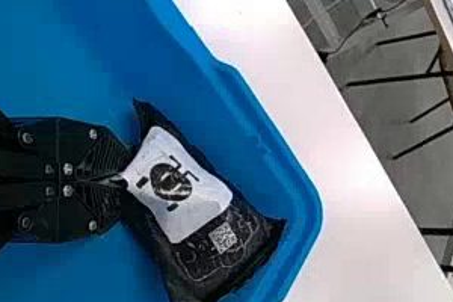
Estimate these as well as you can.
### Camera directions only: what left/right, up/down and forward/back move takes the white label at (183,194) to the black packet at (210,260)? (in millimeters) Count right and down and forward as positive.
[15, 39, 3]

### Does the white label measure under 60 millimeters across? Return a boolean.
true

